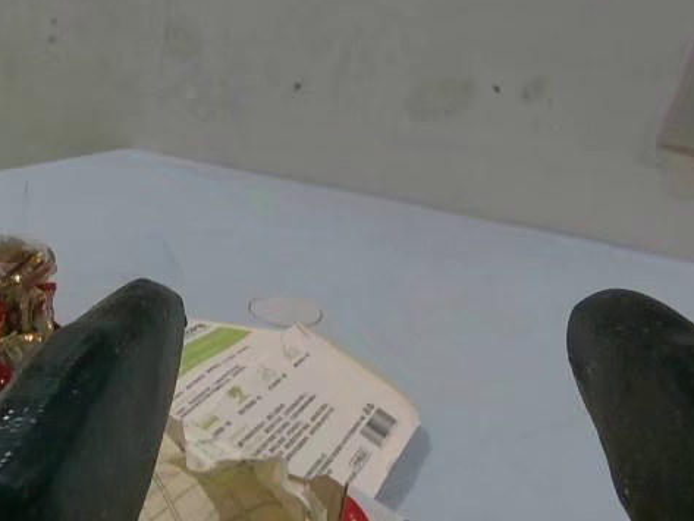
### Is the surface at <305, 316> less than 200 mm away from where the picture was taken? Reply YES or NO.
NO

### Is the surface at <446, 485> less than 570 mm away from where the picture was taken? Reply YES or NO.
YES

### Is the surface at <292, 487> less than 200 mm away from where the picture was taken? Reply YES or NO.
YES

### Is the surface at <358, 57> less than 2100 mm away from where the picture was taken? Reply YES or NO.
YES

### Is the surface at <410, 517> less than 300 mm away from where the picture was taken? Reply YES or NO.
YES

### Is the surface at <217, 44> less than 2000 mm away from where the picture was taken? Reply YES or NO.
YES

